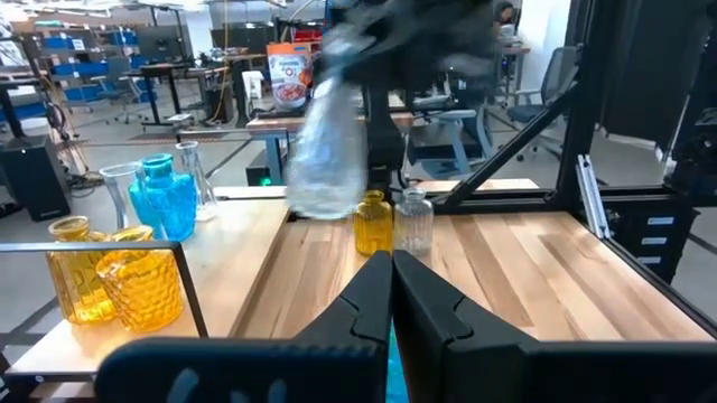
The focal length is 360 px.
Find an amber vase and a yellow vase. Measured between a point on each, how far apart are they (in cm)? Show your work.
Amber vase: pixel (372, 216), depth ≈ 56.7 cm
Yellow vase: pixel (138, 273), depth ≈ 36.5 cm
Difference across the image ≈ 24.9 cm
Depth difference = 56.7 - 36.5 = 20.2 cm
Distance = √(difference across the image² + depth difference²) = √(24.9² + 20.2²) = 32.1 cm
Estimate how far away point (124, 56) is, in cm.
476.8
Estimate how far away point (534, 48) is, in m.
3.980
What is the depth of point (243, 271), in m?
0.480
